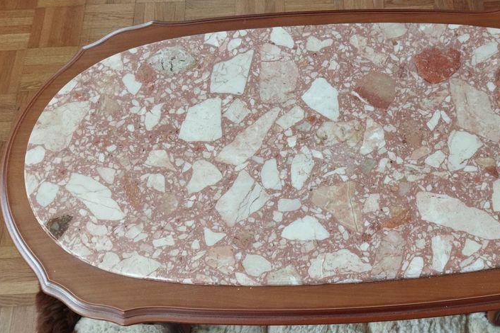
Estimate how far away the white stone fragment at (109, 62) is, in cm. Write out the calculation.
Edges: (99, 63), (122, 63)
Real size ≈ 4.5 cm
Size in the image = 122 − 99 = 23 px
Focal length ≈ 550 px
Depth = focal length × real size ÷ size in the image = 550 × 4.5 ÷ 23 = 107.6 cm
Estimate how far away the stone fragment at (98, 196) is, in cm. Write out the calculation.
Edges: (71, 174), (120, 220)
Real size ≈ 12.4 cm
Size in the image = √((120 − 71)² + (220 − 174)²) = 67 px
Depth = focal length × real size ÷ size in the image = 550 × 12.4 ÷ 67 = 101.8 cm
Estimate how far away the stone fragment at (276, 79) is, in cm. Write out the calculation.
Edges: (279, 60), (279, 103)
Real size ≈ 8.2 cm
Size in the image = 103 − 60 = 43 px
Depth = focal length × real size ÷ size in the image = 550 × 8.2 ÷ 43 = 104.9 cm
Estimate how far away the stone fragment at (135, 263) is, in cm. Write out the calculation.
Edges: (111, 271), (159, 264)
Real size ≈ 8.1 cm
Size in the image = √((159 − 111)² + (271 − 264)²) = 49 px
Depth = focal length × real size ÷ size in the image = 550 × 8.1 ÷ 49 = 90.9 cm
